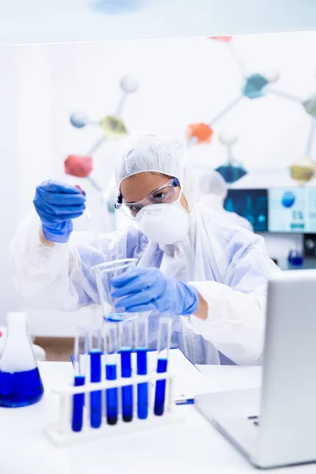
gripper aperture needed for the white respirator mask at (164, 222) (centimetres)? 11.7
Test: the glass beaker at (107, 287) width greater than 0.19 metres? no
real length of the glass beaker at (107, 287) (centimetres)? 10.8
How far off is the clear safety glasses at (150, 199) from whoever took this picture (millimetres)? 1747
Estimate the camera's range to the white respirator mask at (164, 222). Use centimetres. 171.9
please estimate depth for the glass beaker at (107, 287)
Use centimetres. 142.6
